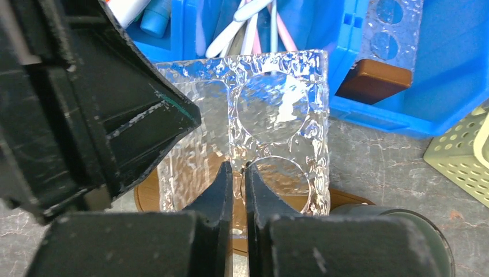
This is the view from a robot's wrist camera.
end effector tip to the pale green basket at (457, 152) distance	282 mm
